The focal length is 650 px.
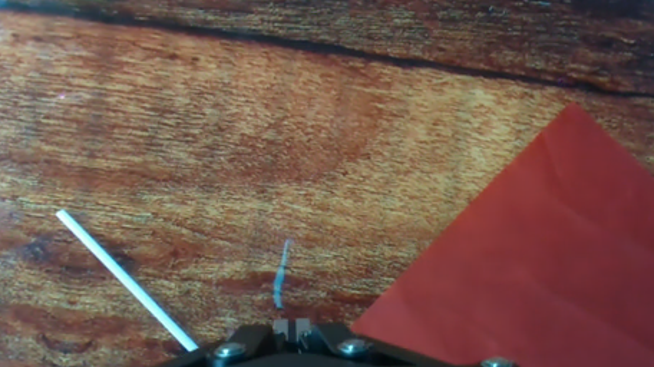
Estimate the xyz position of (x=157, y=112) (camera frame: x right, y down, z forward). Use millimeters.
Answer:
(-113, -47, 424)

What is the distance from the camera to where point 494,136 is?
42.8cm

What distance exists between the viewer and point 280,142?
0.427 m

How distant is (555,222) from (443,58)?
130 millimetres

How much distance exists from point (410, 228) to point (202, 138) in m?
0.150

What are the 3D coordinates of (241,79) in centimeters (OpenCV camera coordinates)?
(-5.7, -6.9, 42.4)

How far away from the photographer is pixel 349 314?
1.417 ft

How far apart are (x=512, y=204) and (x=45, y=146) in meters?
0.311

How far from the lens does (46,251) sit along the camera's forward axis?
0.428 m

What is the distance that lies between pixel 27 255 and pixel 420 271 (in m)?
0.260

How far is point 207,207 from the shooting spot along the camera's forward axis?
0.428m

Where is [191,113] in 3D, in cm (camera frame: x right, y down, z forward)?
(-9.0, -4.6, 42.5)

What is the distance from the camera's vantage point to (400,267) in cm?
43.1

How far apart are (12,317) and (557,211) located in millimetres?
366

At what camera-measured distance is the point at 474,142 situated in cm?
42.8

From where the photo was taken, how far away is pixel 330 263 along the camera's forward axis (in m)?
0.431

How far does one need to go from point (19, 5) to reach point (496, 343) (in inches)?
15.14

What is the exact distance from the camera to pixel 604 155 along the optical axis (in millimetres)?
430
